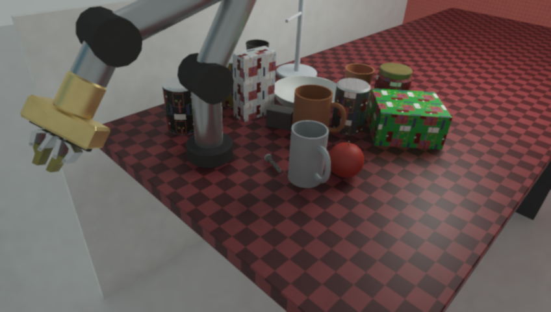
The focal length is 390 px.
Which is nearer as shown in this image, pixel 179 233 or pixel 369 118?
pixel 369 118

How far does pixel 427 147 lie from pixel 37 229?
169.6 centimetres

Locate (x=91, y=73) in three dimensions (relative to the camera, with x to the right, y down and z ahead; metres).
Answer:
(-0.261, -0.117, 0.556)

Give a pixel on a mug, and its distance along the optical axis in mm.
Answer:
[308,154], 675 mm

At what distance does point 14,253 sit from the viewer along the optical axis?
5.333ft

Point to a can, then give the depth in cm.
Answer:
(352,104), 83.5 cm

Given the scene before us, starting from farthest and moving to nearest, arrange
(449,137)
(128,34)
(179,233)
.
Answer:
(179,233) → (449,137) → (128,34)

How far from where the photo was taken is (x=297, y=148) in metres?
0.68

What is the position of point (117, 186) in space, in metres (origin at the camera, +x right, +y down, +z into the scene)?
(-0.524, 0.100, 1.292)

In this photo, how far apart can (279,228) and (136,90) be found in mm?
784

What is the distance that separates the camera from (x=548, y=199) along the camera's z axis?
2081 mm

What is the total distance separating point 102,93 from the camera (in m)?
0.58

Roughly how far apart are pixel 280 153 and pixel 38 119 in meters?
0.43

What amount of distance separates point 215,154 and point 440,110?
48.0 centimetres

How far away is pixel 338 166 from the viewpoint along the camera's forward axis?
0.71 metres

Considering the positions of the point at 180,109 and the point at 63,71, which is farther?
the point at 63,71

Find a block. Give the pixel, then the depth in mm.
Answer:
[279,117], 876 mm

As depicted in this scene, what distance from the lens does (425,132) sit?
0.82 meters

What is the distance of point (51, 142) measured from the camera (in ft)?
1.90

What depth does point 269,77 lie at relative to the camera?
0.90m
